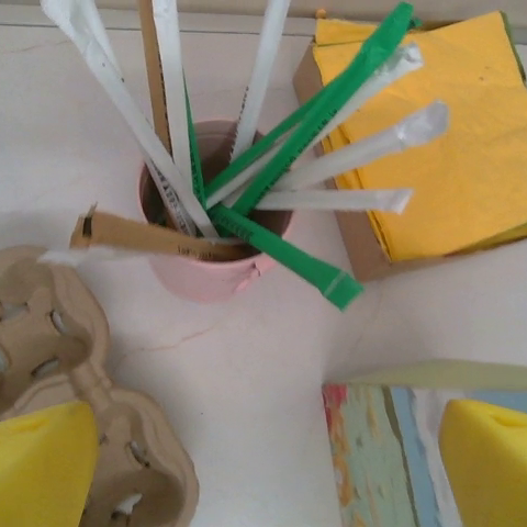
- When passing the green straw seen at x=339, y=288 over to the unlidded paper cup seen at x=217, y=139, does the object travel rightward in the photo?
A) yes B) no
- B
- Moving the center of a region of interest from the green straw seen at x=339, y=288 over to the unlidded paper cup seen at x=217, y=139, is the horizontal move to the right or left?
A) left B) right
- A
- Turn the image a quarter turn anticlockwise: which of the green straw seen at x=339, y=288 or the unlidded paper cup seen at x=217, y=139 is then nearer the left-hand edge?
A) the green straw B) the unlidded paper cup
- B
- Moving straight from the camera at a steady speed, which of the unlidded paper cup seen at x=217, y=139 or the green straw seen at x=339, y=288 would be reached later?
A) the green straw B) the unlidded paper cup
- B
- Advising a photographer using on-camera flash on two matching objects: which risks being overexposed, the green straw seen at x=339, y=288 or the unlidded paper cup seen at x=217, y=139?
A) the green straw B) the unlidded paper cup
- A
